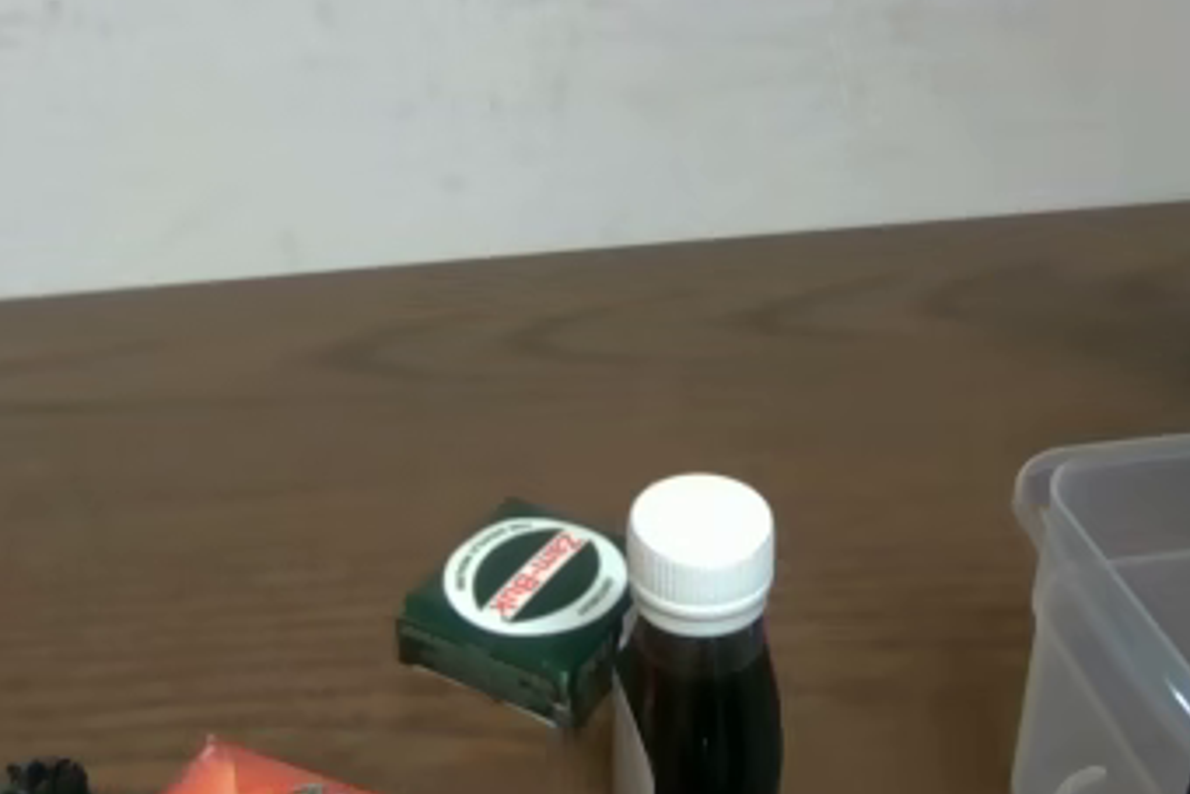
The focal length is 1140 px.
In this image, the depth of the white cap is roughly 0.23 m.
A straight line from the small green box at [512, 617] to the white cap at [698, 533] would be 0.12 m long.
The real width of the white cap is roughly 0.03 m.
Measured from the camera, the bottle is 0.23 m away.
